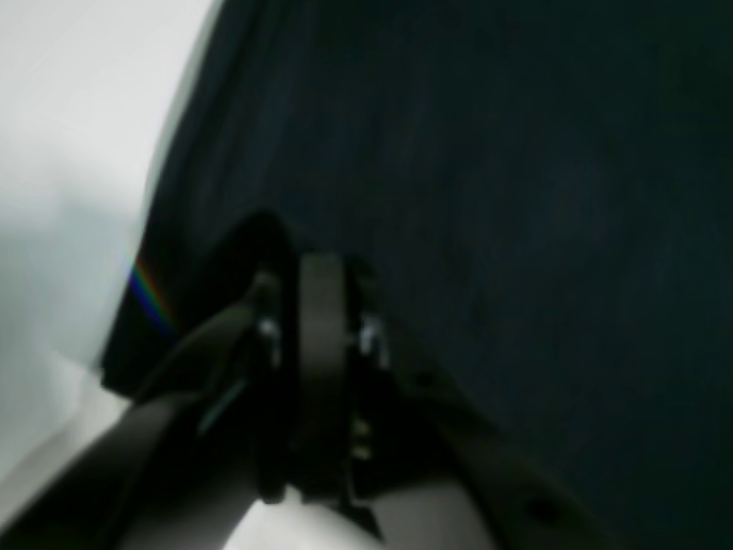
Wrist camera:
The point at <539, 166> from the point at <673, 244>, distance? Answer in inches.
2.2 in
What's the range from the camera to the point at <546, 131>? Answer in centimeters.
21.9 cm
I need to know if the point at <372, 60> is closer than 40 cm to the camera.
yes
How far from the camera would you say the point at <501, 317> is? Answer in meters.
0.194 m
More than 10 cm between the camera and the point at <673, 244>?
yes
